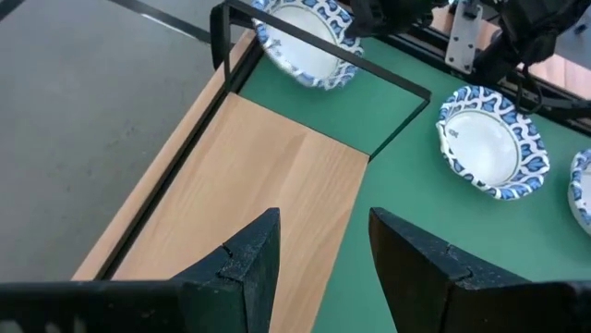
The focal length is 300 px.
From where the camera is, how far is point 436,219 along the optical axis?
425mm

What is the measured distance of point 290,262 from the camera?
1.065ft

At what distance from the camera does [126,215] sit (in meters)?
0.33

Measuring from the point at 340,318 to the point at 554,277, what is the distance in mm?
327

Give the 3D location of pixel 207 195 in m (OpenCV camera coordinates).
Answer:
(-0.101, 0.029, 0.333)

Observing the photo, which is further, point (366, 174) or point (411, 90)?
point (366, 174)

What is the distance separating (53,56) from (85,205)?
2.361 ft

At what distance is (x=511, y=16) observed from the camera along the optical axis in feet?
1.45

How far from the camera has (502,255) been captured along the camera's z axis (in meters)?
0.42

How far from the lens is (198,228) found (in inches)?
12.56

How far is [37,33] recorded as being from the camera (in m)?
1.32

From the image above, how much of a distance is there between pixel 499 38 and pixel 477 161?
0.21m

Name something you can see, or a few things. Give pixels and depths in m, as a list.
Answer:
- shelf board (259, 176): 0.354 m

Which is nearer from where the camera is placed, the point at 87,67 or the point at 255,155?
the point at 255,155

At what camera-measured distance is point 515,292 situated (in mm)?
44

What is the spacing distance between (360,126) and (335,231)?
18.8 centimetres

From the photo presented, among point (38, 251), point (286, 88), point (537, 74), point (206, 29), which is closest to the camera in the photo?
point (286, 88)

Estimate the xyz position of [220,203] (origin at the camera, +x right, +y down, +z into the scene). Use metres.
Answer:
(-0.087, 0.038, 0.333)
